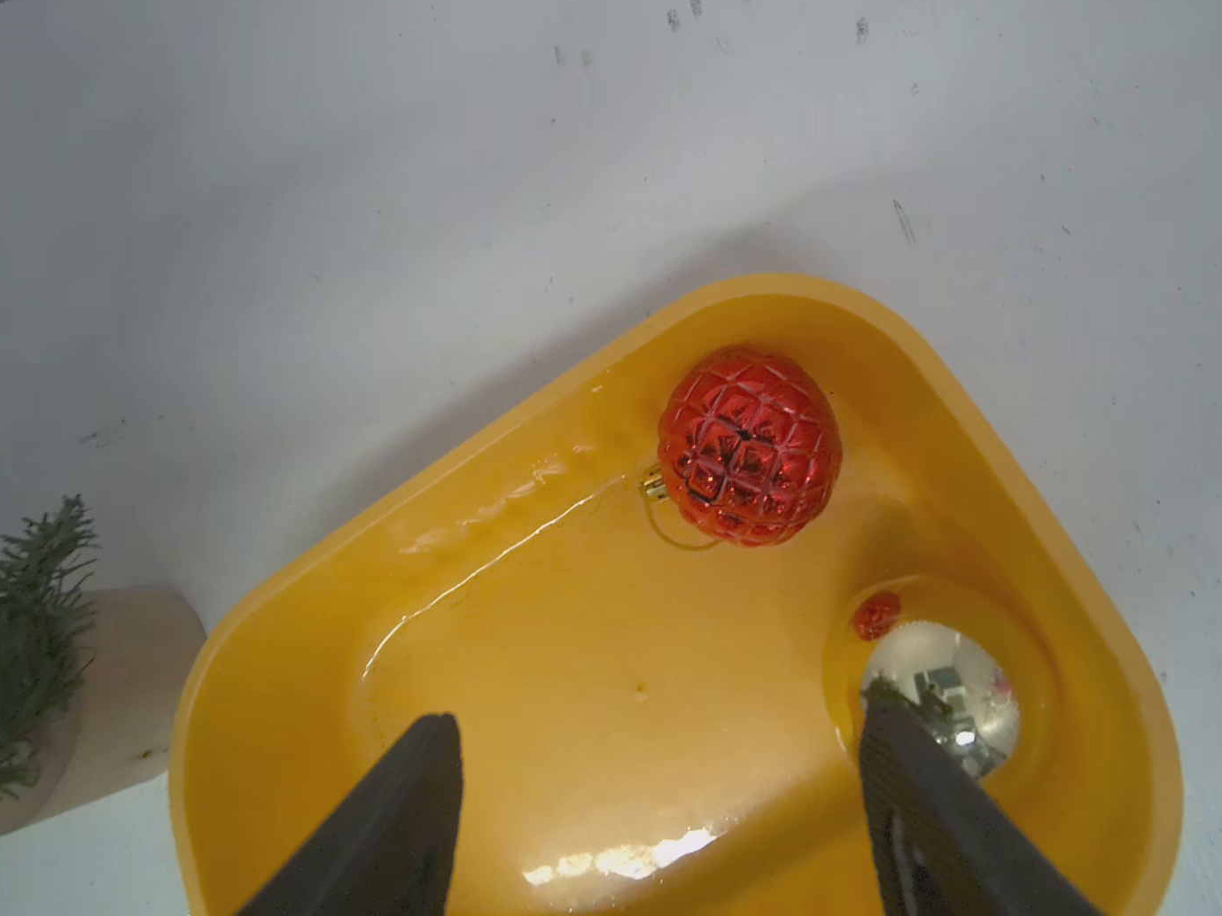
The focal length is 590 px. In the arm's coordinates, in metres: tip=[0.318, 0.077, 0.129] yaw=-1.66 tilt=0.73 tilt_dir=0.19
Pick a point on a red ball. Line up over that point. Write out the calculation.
Red ball: pixel (752, 453)
Going straight down, the gripper lands at: (700, 641)
Offset right in the picture ≈ 0.020 m
Offset up in the picture ≈ 0.053 m
Picture right, in the arm's axes = (cos(yaw), sin(yaw)) = (cos(-1.66), sin(-1.66)) = (-0.089, -0.996)
Picture up, in the arm's axes = (-sin(yaw), cos(yaw)) = (0.996, -0.089)
Move = offset right × picture right + offset up × picture up = 0.020 × (-0.089, -0.996) + 0.053 × (0.996, -0.089) = (0.051, -0.025) m
New position = tip + move = (0.318, 0.077) + (0.051, -0.025) = (0.369, 0.052) m
Length of the move = √(0.051² + (-0.025)²) = 0.057 m
Already lined up (within 0.02 m)? 0.057 ≥ 0.02, so no
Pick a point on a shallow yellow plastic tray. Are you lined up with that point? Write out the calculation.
Shallow yellow plastic tray: pixel (634, 670)
Going straight down, the gripper lands at: (700, 641)
Offset right in the picture ≈ -0.022 m
Offset up in the picture ≈ -0.009 m
Picture right, in the arm's axes = (cos(yaw), sin(yaw)) = (cos(-1.66), sin(-1.66)) = (-0.089, -0.996)
Picture up, in the arm's axes = (-sin(yaw), cos(yaw)) = (0.996, -0.089)
Move = offset right × picture right + offset up × picture up = -0.022 × (-0.089, -0.996) + (-0.009) × (0.996, -0.089) = (-0.007, 0.023) m
New position = tip + move = (0.318, 0.077) + (-0.007, 0.023) = (0.311, 0.100) m
Length of the move = √((-0.007)² + 0.023²) = 0.024 m
Lined up (within 0.02 m)? 0.024 ≥ 0.02, so no
